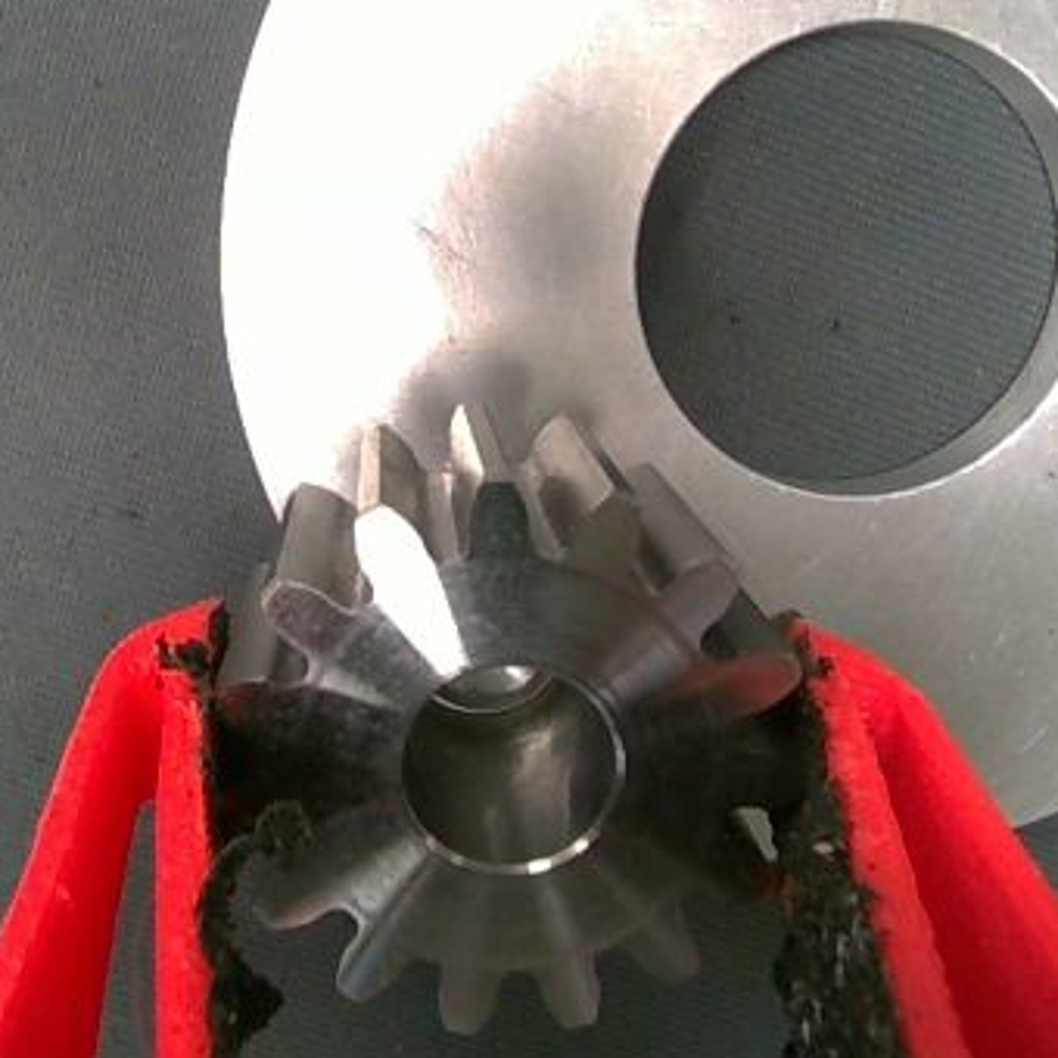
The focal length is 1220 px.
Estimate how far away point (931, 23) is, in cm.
13.2
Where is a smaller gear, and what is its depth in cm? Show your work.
Pixel: (514, 763)
Opposite edges: (340, 978), (654, 477)
Apparent size = sqrt((654 - 340)**2 + (978 - 477)**2) = 591 px
Physical size ~ 4.4 cm
Depth = focal length * physical size / apparent size = 1220 * 4.4 / 591 = 9.1 cm
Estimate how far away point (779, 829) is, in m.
0.086
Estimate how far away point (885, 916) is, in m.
0.068
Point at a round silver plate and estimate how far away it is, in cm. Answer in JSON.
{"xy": [446, 138], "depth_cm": 13.2}
